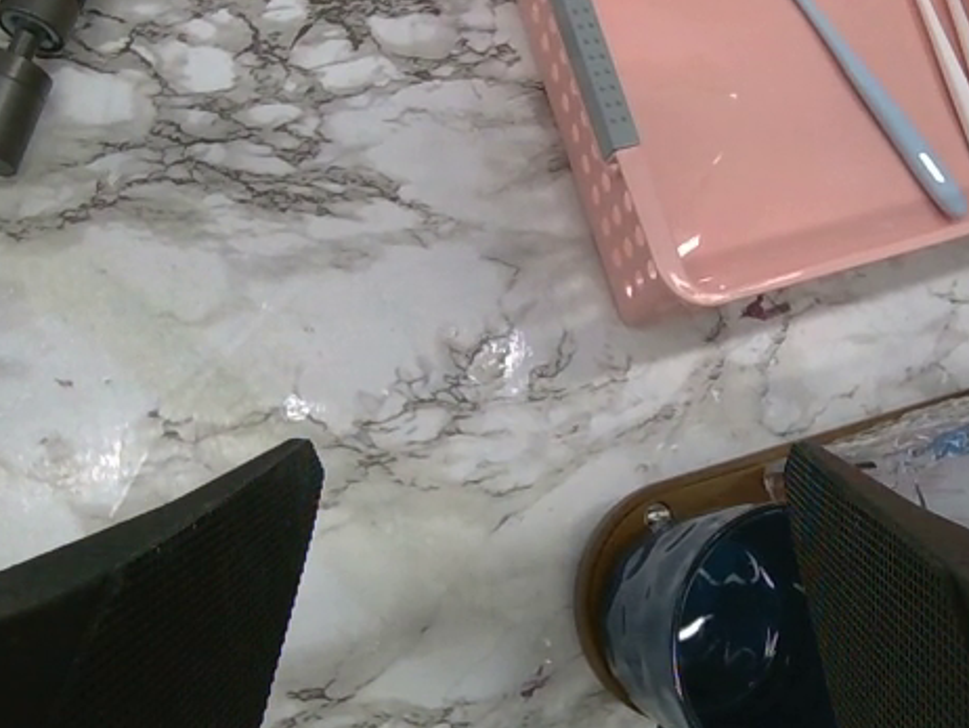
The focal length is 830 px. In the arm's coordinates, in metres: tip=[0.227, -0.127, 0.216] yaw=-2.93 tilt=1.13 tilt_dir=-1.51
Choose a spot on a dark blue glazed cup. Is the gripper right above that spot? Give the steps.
Dark blue glazed cup: at (709, 634)
Spot straight below the gripper: (422, 510)
Gap right in the image ≈ 0.113 m
Gap up in the image ≈ -0.050 m
Image right, in the arm's axes = (cos(yaw), sin(yaw)) = (cos(-2.93), sin(-2.93)) = (-0.978, -0.210)
Image up, in the arm's axes = (-sin(yaw), cos(yaw)) = (0.210, -0.978)
Move = gap right × image right + gap up × image up = 0.113 × (-0.978, -0.210) + (-0.050) × (0.210, -0.978) = (-0.121, 0.025) m
New position = tip + move = (0.227, -0.127) + (-0.121, 0.025) = (0.106, -0.102) m
Distance to move = √((-0.121)² + 0.025²) = 0.124 m
Lined up (within 0.02 m)? 0.124 ≥ 0.02, so no
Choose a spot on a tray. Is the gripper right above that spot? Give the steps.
Tray: at (737, 177)
Spot straight below the gripper: (422, 510)
Gap right in the image ≈ 0.146 m
Gap up in the image ≈ 0.165 m
Image right, in the arm's axes = (cos(yaw), sin(yaw)) = (cos(-2.93), sin(-2.93)) = (-0.978, -0.210)
Image up, in the arm's axes = (-sin(yaw), cos(yaw)) = (0.210, -0.978)
Move = gap right × image right + gap up × image up = 0.146 × (-0.978, -0.210) + 0.165 × (0.210, -0.978) = (-0.108, -0.192) m
New position = tip + move = (0.227, -0.127) + (-0.108, -0.192) = (0.119, -0.319) m
Distance to move = √((-0.108)² + (-0.192)²) = 0.220 m
Lined up (within 0.02 m)? 0.220 ≥ 0.02, so no
